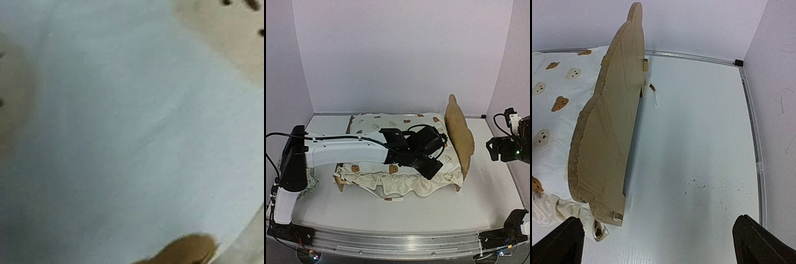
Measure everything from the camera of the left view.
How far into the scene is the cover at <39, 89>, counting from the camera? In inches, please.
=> 4.4 in.
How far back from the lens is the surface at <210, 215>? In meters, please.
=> 0.118 m.
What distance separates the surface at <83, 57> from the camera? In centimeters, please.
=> 11.3 cm.
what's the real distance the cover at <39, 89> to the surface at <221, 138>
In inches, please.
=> 2.0 in.
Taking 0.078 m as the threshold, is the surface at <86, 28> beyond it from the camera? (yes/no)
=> Yes.
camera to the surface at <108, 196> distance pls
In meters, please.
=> 0.110 m.
